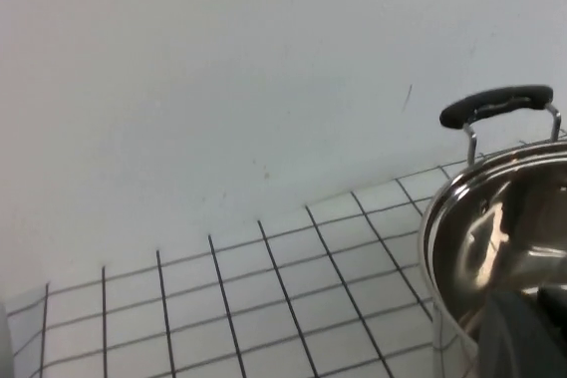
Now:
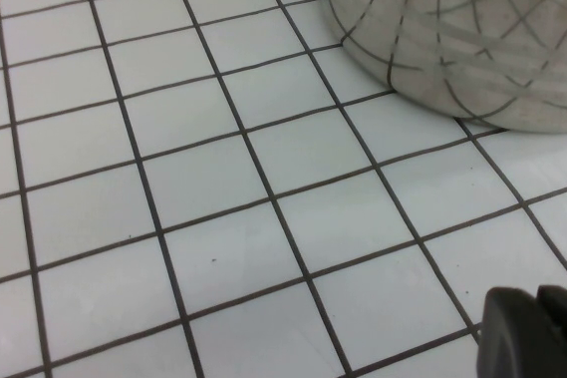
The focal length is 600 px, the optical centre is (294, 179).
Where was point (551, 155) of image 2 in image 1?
out of view
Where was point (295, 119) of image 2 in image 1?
out of view
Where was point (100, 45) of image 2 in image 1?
out of view
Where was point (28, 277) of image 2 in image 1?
out of view
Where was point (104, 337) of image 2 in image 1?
out of view
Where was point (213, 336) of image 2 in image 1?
out of view
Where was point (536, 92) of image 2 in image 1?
out of view
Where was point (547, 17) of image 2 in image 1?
out of view
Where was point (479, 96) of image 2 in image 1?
out of view
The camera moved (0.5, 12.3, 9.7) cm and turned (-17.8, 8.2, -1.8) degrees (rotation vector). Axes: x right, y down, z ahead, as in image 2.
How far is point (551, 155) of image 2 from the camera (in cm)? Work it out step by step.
Same point in image 1: out of view, so can't triangulate
Depth: about 28.9 cm
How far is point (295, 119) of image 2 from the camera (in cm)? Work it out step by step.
Same point in image 1: out of view, so can't triangulate
Depth: about 30.0 cm
